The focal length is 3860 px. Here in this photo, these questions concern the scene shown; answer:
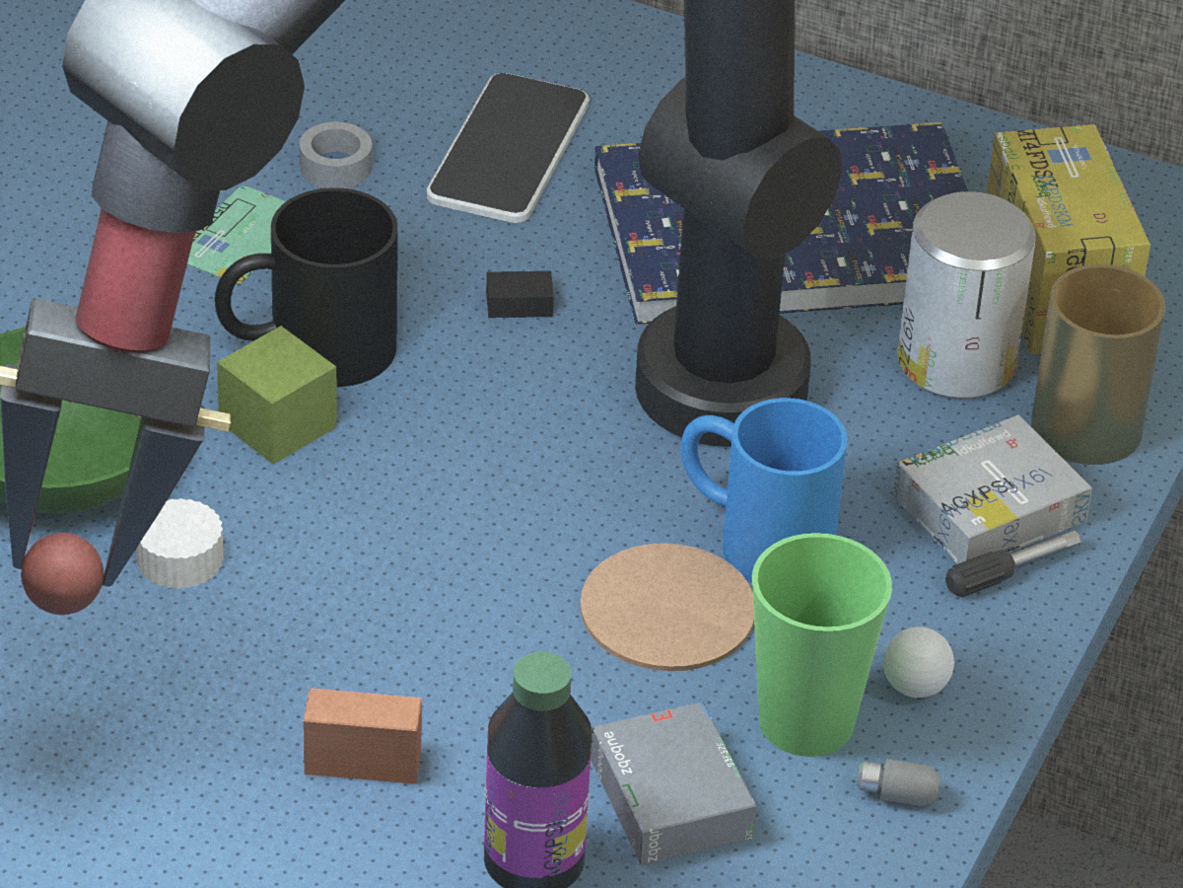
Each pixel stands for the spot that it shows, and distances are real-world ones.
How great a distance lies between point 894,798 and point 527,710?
0.241 meters

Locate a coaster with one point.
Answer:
(667, 607)

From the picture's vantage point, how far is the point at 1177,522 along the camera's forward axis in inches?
112.44

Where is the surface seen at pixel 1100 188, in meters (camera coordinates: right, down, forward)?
(0.317, -0.159, 2.401)

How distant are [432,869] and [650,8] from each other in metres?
0.806

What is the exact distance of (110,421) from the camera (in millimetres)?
2315

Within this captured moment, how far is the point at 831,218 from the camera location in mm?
2470

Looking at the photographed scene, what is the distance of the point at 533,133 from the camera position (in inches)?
100.08

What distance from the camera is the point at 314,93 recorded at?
2579 millimetres

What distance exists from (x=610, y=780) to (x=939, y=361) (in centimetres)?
39.7

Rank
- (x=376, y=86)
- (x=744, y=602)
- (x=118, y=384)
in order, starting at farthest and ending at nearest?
(x=376, y=86)
(x=744, y=602)
(x=118, y=384)

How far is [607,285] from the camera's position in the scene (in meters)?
2.442

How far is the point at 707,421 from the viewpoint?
2.234 m

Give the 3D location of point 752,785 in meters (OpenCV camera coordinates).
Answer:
(0.089, 0.188, 2.126)

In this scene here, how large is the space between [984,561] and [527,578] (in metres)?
0.265

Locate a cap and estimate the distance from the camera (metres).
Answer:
(181,546), 2.215 metres

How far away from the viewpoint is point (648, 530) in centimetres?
227.5

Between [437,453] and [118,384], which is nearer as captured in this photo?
[118,384]

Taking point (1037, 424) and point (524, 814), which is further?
point (1037, 424)
